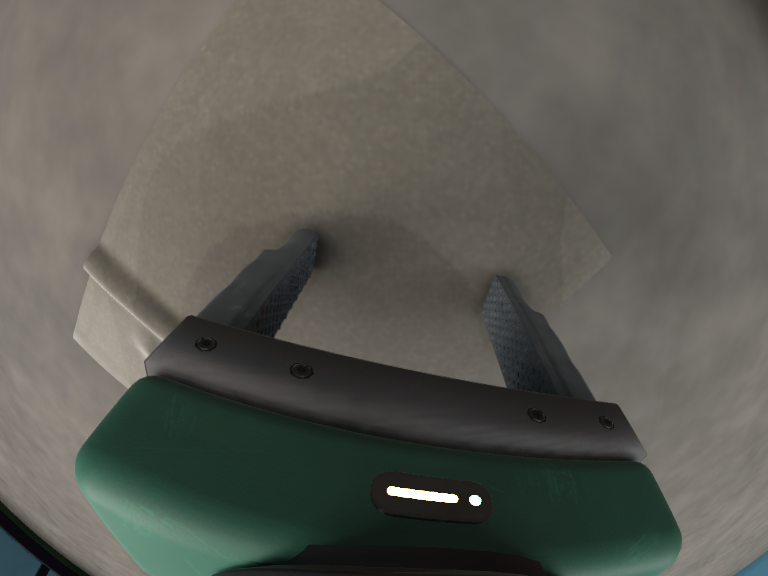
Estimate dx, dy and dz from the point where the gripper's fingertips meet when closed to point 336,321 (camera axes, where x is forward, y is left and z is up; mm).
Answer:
(18, 37, -26)

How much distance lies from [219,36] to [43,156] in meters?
0.17

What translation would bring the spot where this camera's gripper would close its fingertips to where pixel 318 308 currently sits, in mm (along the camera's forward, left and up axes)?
(15, 47, -19)

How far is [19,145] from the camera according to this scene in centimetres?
16.0

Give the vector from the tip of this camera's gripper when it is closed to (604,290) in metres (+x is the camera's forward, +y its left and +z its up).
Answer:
(0.001, -0.120, -0.009)

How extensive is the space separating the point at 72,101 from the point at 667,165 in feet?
1.20

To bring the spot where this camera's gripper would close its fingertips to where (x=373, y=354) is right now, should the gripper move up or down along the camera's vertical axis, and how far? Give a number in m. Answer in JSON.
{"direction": "down", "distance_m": 0.046}

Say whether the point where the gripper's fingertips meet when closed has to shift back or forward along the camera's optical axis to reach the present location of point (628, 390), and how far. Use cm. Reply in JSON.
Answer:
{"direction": "forward", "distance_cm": 3.2}

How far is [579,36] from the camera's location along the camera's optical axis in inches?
5.14

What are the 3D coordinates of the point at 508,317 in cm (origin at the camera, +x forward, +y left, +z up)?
(15.1, -5.4, -1.3)

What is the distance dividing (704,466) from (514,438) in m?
0.44

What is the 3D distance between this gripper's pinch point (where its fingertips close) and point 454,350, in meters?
0.06

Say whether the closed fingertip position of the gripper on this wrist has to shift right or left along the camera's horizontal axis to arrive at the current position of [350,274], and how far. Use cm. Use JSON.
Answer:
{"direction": "left", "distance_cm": 2.8}

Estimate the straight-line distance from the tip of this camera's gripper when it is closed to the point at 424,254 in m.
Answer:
0.01

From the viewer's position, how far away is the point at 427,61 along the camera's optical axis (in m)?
0.14

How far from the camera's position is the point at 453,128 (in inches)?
6.15

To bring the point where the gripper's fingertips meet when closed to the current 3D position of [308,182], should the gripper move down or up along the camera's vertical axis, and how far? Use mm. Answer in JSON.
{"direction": "up", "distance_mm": 45}

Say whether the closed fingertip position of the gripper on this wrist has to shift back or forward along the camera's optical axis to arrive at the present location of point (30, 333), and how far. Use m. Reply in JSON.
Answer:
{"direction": "forward", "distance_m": 0.049}

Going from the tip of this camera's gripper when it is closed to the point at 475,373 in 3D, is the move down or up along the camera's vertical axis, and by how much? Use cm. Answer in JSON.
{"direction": "down", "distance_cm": 6.0}

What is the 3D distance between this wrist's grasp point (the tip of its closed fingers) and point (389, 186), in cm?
4.5
